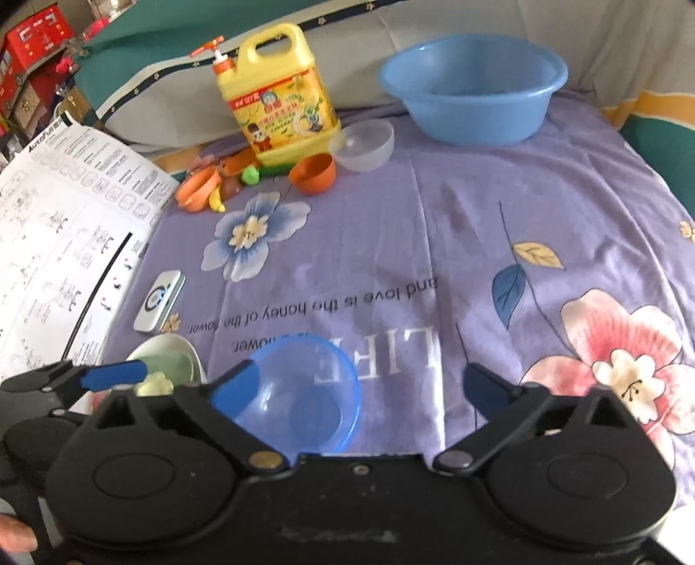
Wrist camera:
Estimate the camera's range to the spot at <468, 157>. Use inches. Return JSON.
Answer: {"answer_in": 14.7}
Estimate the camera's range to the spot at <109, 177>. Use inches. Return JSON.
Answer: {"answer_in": 21.3}
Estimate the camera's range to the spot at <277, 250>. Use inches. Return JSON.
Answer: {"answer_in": 15.0}
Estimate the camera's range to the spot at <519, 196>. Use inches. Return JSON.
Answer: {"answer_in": 12.3}
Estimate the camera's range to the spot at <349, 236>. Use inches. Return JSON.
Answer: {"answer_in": 13.9}
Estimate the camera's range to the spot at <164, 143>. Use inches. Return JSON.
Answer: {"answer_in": 22.5}
